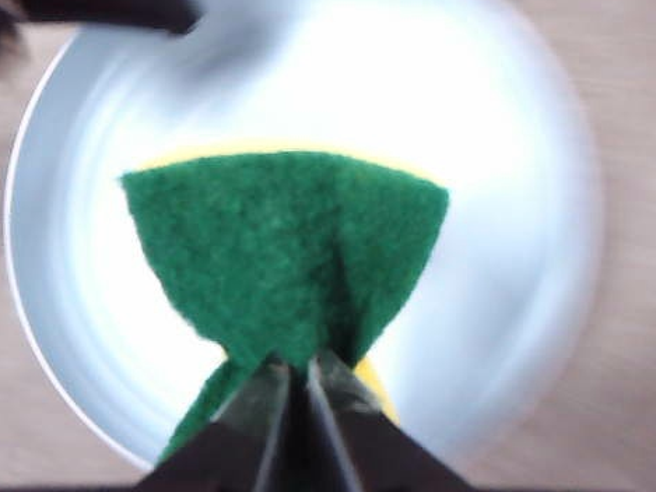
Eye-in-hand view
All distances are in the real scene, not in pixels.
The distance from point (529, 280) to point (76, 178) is 20.7 cm.
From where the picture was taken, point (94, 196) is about 28.7 cm away.
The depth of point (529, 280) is 27.5 cm.
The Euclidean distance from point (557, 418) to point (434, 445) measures 5.7 cm.
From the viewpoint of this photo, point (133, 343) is 26.6 cm away.
